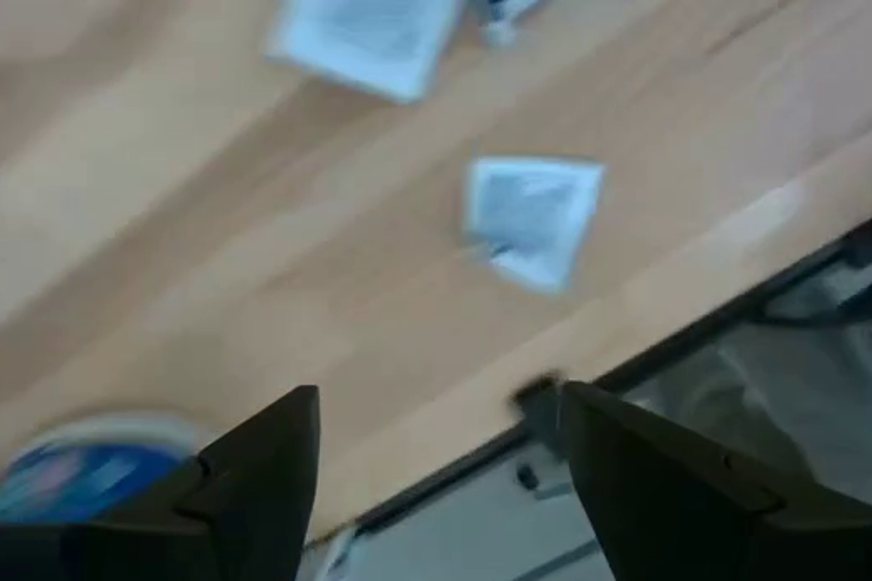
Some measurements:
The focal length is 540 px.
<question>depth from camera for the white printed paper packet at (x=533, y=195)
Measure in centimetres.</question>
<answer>19.7 centimetres</answer>
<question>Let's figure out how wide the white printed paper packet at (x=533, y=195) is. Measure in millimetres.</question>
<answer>48 millimetres</answer>
